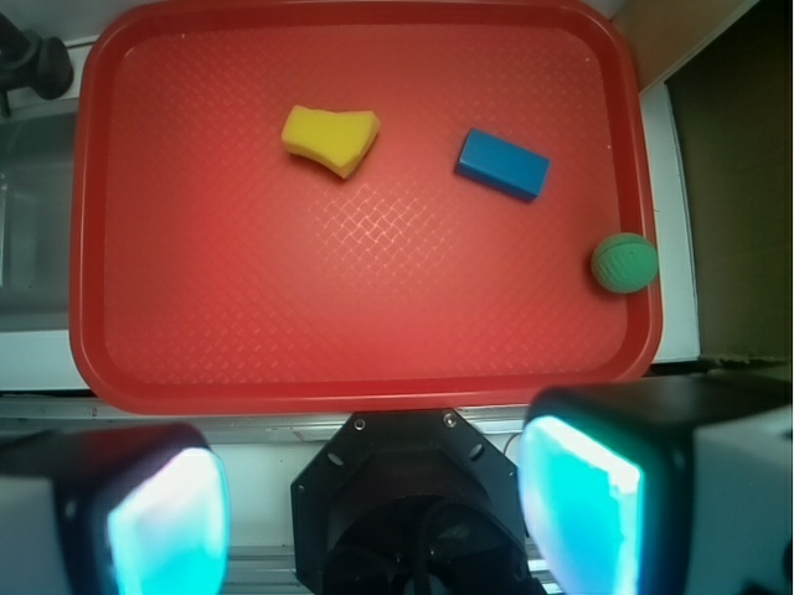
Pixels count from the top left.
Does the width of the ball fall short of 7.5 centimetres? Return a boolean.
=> true
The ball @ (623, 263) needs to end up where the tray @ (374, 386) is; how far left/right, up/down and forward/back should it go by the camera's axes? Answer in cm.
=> left: 16.3 centimetres / down: 8.3 centimetres / forward: 2.0 centimetres
